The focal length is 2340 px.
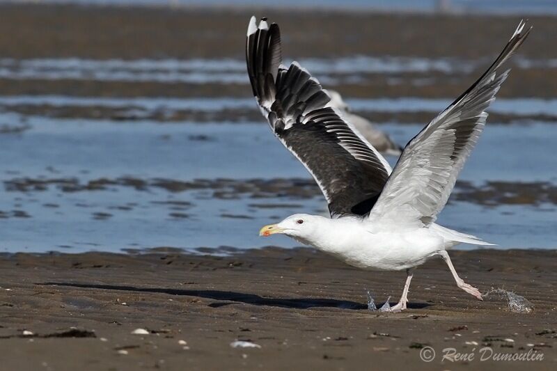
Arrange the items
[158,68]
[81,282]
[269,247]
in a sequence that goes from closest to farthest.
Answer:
1. [81,282]
2. [269,247]
3. [158,68]

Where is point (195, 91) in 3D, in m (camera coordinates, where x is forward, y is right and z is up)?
(51.12, -1.82, 2.05)

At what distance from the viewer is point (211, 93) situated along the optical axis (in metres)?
50.5

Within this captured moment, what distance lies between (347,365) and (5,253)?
30.2 feet

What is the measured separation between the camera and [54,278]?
1970 cm

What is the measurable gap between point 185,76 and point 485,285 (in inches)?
1435

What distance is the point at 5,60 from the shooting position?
2429 inches

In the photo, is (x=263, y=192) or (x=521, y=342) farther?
(x=263, y=192)

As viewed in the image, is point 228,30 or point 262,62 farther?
point 228,30

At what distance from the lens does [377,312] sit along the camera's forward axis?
56.9ft

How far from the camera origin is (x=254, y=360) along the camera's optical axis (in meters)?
13.3

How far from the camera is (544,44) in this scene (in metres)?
72.2

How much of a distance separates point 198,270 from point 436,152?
14.9ft

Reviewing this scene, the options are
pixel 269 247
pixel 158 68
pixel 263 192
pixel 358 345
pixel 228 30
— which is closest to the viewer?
pixel 358 345

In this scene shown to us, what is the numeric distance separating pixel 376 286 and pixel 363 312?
8.49 feet

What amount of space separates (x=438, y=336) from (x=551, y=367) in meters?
1.83

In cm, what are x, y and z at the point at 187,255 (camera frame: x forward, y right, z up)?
(2247, -87, -68)

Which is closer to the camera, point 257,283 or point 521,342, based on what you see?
point 521,342

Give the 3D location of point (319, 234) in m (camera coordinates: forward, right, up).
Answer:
(17.47, 0.30, -0.36)

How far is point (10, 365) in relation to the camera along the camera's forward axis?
12.7 meters

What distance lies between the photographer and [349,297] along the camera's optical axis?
19.0m

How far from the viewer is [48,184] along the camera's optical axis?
29484 mm

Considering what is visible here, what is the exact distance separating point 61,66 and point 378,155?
132 feet
